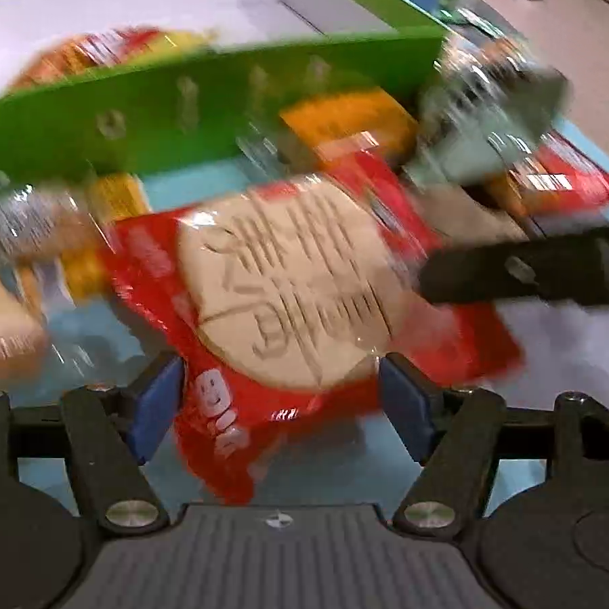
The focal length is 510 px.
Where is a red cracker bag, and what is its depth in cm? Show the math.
Pixel: (311, 308)
Edge pixels: (244, 193), (356, 414)
Apparent size = √((356 − 244)² + (414 − 193)²) = 248 px
Physical size ≈ 8.2 cm
Depth = focal length × physical size / apparent size = 510 × 8.2 / 248 = 16.9 cm
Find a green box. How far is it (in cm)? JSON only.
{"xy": [198, 120], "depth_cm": 24.8}
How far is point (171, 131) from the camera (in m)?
0.245
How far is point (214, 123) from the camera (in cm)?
25.4
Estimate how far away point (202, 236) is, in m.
0.162
